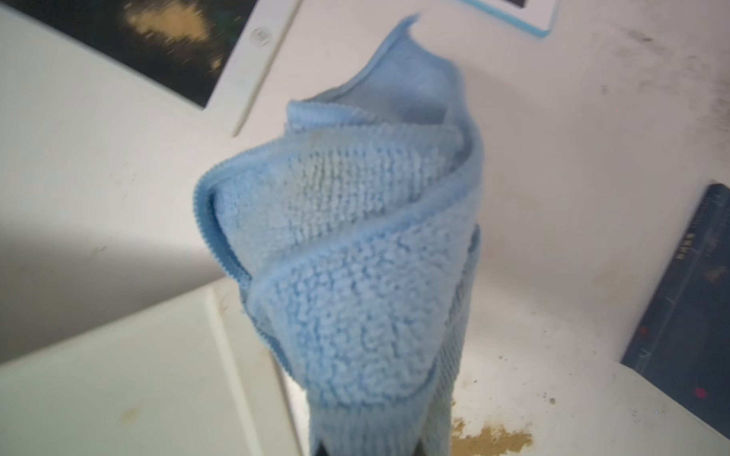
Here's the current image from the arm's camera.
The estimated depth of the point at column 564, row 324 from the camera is 23.5 centimetres.
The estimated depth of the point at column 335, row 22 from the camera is 22.1 centimetres.
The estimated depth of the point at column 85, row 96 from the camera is 19.8 centimetres.
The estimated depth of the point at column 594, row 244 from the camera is 24.2 centimetres.
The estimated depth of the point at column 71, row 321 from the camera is 19.0 centimetres.
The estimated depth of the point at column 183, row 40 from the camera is 20.8 centimetres.
